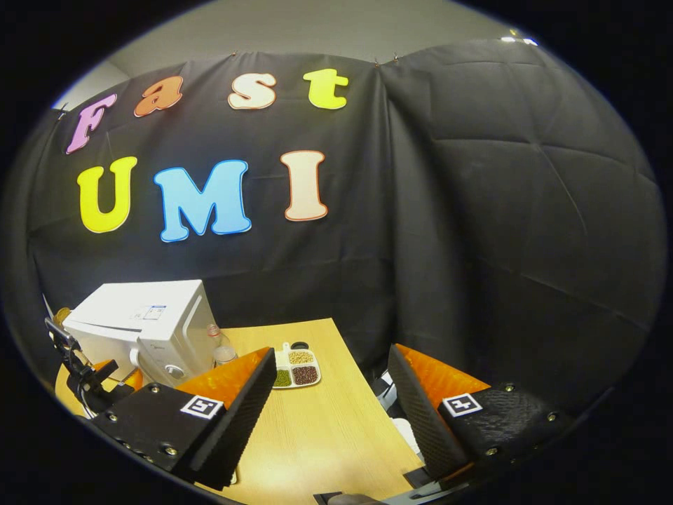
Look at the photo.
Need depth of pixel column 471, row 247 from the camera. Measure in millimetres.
~570 mm.
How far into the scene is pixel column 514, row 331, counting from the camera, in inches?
~18.1 in.
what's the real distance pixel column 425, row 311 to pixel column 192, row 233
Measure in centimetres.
~85.9 cm.
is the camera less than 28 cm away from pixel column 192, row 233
No.
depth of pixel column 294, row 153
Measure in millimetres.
~732 mm.
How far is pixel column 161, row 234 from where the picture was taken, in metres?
~0.619 m.
